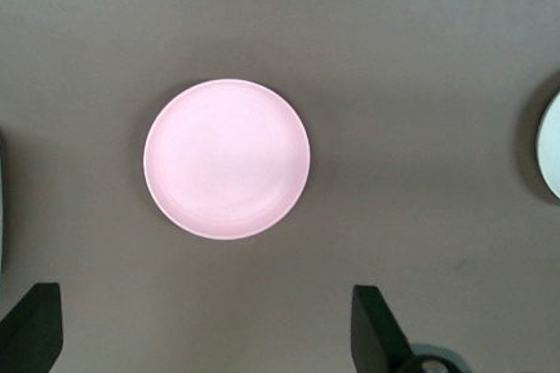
How far from the camera would you say the pink plate is in inches?
24.2
I'm curious how wide the pink plate is. Report lengths in inches.
7.8
